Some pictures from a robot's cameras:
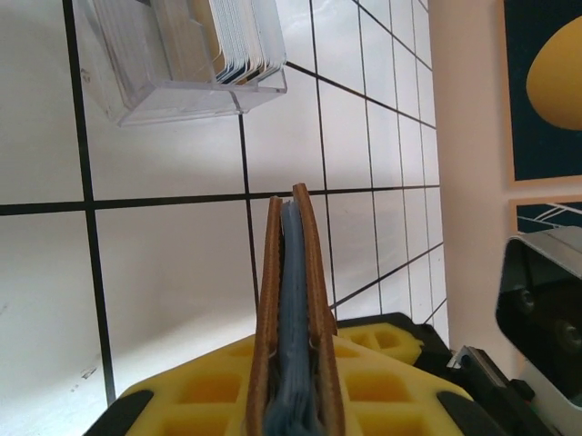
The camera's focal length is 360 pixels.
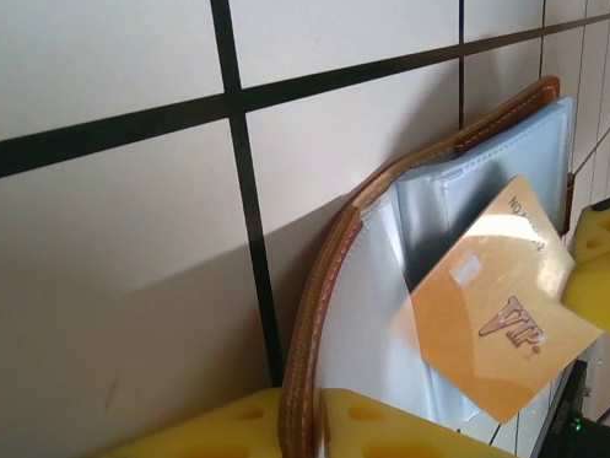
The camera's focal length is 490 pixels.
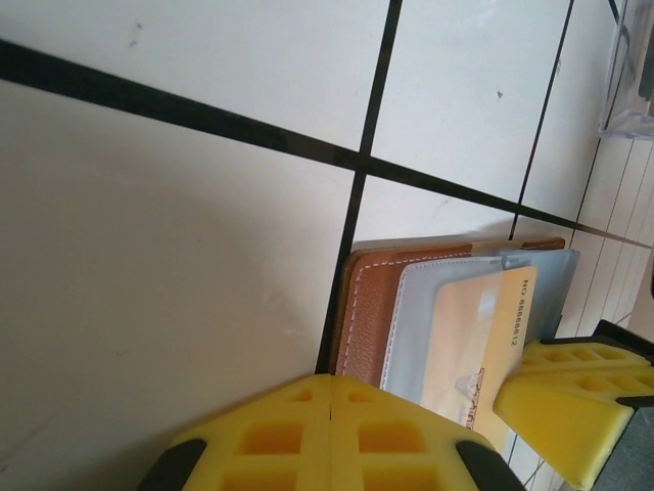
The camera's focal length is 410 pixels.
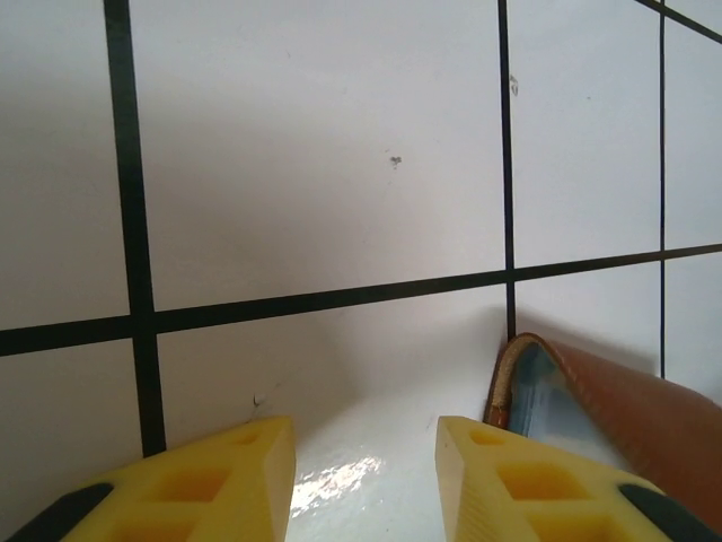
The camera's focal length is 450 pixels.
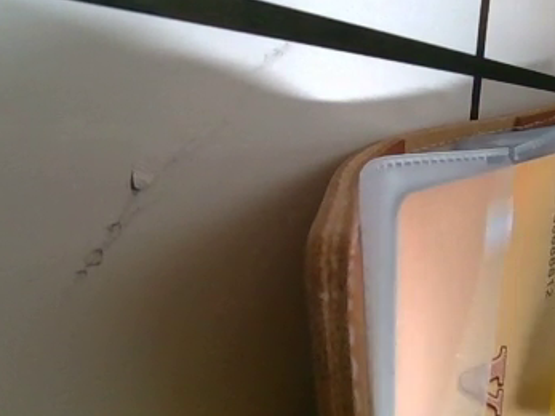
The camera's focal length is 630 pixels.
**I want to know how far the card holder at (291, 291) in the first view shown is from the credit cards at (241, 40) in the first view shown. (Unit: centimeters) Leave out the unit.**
10.3

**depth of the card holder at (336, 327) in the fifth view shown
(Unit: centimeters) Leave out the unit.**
6.2

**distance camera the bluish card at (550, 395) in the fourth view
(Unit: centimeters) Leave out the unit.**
12.6

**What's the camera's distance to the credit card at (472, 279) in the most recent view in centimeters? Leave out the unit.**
10.0

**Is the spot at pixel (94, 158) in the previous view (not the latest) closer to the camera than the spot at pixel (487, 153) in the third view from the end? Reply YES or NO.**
YES

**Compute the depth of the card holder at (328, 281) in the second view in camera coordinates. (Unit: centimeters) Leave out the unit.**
9.9

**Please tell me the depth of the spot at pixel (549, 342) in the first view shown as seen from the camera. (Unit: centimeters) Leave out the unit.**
12.0

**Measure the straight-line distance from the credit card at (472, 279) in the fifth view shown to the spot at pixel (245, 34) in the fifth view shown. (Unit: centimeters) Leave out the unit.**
5.4

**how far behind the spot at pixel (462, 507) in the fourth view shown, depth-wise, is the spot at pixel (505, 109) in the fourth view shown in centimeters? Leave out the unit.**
5.6

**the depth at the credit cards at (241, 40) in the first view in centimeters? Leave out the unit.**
13.4

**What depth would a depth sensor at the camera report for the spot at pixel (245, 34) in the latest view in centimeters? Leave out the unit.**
7.5

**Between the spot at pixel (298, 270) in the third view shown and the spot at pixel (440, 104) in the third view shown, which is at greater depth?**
spot at pixel (440, 104) in the third view shown

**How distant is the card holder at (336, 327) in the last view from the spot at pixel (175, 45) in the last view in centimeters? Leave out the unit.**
3.3

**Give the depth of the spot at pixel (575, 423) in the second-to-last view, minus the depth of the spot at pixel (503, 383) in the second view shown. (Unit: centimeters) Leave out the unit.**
-3.2

